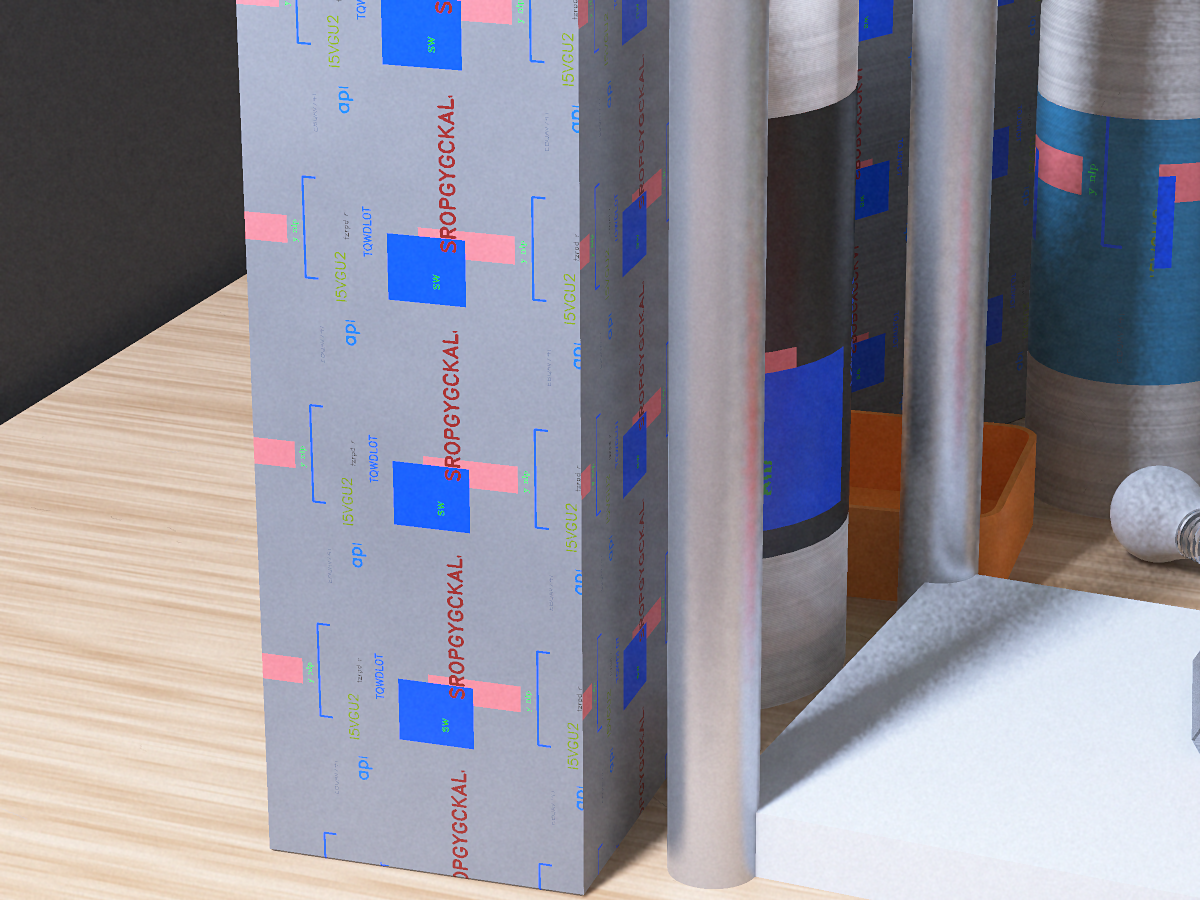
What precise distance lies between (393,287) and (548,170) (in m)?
0.045

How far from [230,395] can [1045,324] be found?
258 millimetres

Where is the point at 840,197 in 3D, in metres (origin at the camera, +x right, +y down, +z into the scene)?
(0.057, -0.060, 0.878)

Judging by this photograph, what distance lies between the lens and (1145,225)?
0.992m

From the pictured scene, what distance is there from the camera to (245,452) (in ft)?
3.531

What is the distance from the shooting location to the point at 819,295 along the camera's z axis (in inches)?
34.59

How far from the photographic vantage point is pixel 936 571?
939 mm

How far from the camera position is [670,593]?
0.800 metres

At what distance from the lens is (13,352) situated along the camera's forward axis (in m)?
1.121

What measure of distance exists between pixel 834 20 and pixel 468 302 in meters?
0.137

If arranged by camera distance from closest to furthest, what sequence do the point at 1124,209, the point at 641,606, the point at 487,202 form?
the point at 487,202 → the point at 641,606 → the point at 1124,209

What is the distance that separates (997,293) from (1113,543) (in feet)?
0.334

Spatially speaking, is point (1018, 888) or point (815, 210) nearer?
point (1018, 888)

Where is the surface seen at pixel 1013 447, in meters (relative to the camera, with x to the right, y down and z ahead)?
(0.115, -0.001, 1.022)

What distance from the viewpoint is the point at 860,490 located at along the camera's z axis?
3.402 feet

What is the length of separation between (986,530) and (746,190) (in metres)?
0.222

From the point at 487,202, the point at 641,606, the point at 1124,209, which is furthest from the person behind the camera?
the point at 1124,209

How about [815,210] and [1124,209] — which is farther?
[1124,209]

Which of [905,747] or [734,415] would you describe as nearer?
[734,415]

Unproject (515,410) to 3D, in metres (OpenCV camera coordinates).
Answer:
(-0.018, -0.008, 0.778)

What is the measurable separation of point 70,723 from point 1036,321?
29.8 cm

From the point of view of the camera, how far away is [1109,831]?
2.649 feet

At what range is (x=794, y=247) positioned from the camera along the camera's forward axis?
2.849ft
